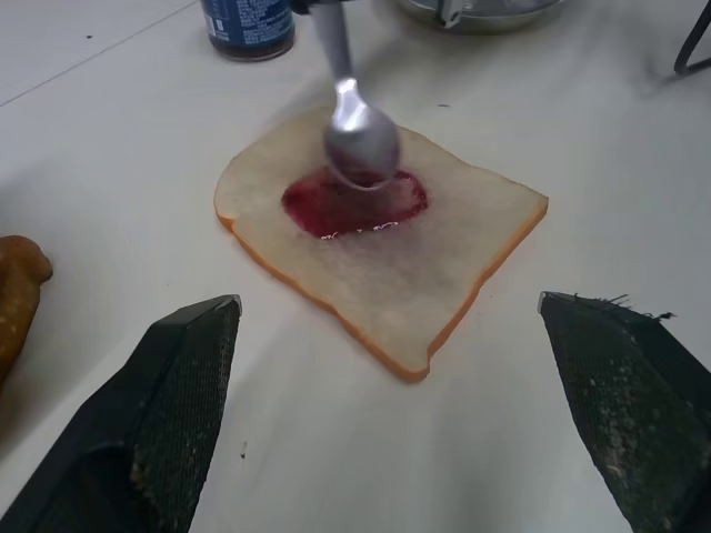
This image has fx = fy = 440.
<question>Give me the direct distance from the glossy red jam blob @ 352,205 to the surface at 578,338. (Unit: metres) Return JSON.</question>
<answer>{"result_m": 0.124}</answer>
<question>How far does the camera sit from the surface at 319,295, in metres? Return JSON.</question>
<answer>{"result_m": 0.171}</answer>
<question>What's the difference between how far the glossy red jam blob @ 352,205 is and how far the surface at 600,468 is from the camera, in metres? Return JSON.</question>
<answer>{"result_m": 0.114}</answer>
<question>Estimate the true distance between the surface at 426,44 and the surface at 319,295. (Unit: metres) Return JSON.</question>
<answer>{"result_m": 0.213}</answer>
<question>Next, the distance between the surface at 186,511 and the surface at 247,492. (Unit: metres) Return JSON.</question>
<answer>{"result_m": 0.081}</answer>
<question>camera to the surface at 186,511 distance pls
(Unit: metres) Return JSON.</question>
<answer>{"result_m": 0.068}</answer>
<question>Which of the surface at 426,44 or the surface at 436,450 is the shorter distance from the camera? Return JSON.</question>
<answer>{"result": "surface at 436,450"}</answer>
